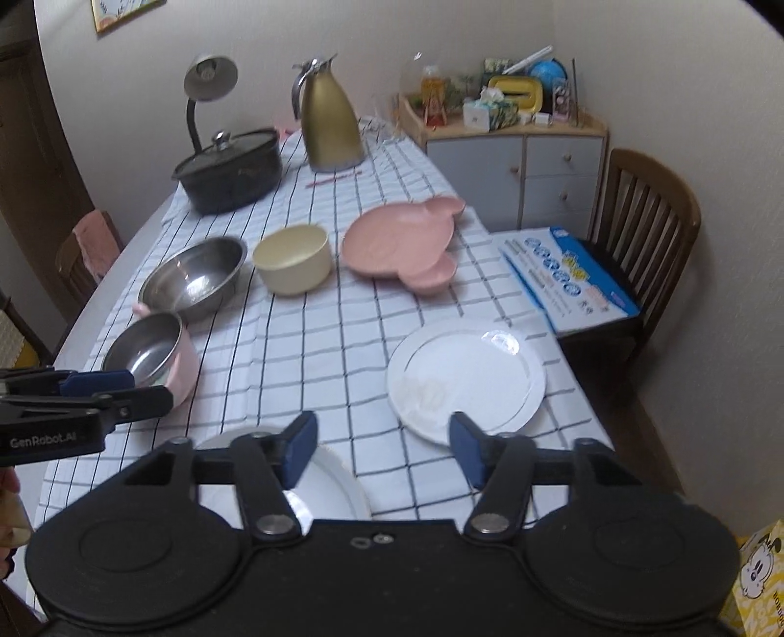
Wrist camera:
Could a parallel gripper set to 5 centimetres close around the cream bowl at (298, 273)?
nope
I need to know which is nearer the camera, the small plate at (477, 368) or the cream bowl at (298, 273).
the small plate
